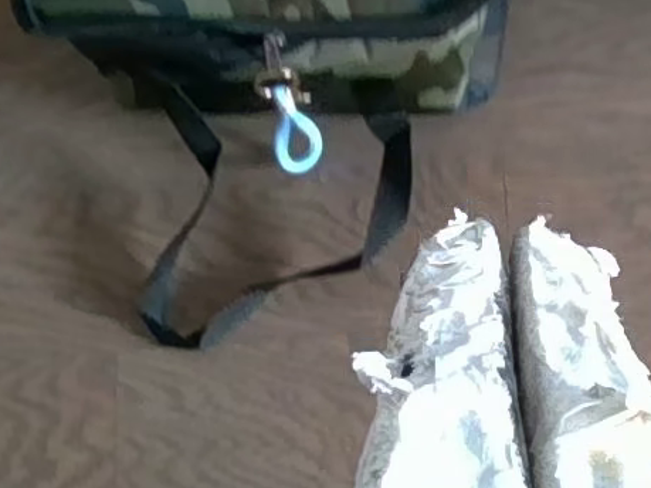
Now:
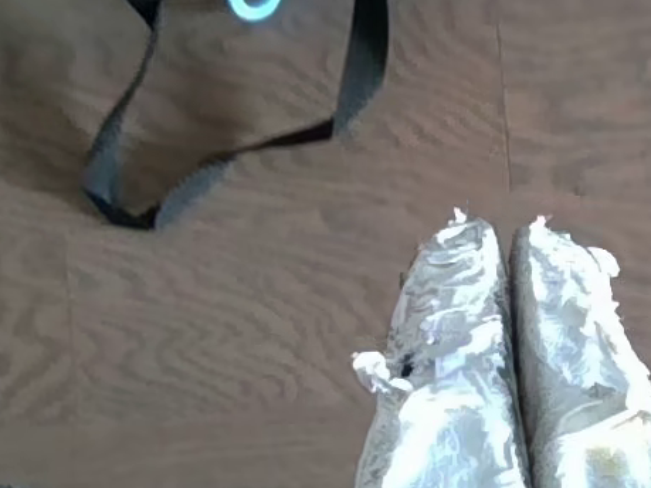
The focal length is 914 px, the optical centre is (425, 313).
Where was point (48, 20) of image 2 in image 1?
[120, 172]
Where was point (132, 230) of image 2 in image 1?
[178, 350]
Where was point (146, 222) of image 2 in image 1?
[192, 342]
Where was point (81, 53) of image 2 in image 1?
[146, 199]
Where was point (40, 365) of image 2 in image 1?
[85, 471]
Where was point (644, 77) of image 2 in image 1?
[631, 223]
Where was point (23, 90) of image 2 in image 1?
[93, 229]
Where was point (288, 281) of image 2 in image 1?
[316, 397]
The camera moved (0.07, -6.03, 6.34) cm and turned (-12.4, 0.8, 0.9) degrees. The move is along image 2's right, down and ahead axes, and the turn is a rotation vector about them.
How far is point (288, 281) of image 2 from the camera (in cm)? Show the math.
Match in image 1: (316, 397)
Lens distortion: small
Without the rotation = (316, 397) rotated by (12.4, -0.8, -0.9) degrees = (302, 200)
Parallax in y = 200 - 281 = -81 px
Pixels from centre = 200 - 313 = -113 px
Depth = (focal length × move down - pixels from centre × move ahead) / parallax = (914 × (-6.03) - (-113) × 6.34) / (-81) = (-5511.42 - (-716.42)) / (-81) = -4795 / (-81) = 59.2 cm
